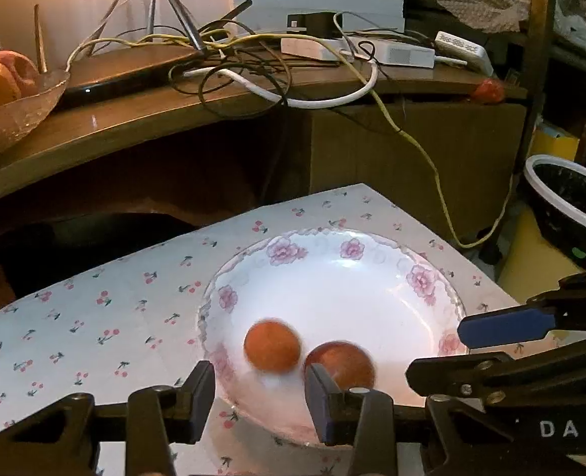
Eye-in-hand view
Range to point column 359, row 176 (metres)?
Approx. 0.439 metres.
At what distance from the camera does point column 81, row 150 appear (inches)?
Approx. 9.9 inches.
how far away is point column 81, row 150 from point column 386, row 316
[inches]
Approx. 10.4 inches.
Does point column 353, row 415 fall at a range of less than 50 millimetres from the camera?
No.
